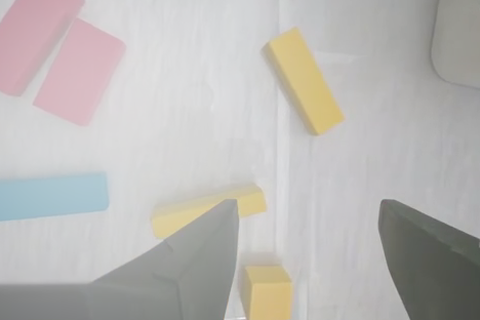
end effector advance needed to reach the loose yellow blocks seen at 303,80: 14.8 cm
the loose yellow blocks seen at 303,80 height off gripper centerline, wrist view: Up: 2.4 cm
